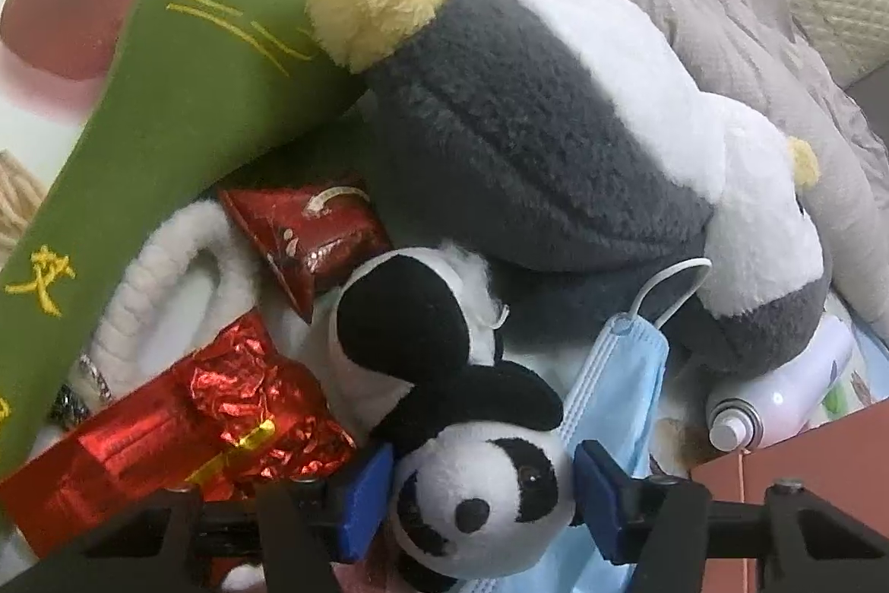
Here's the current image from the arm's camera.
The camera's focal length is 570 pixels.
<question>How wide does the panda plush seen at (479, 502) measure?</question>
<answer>The panda plush seen at (479, 502) measures 4.8 centimetres across.</answer>
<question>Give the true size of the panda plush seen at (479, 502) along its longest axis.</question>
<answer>The length of the panda plush seen at (479, 502) is about 9.1 centimetres.</answer>
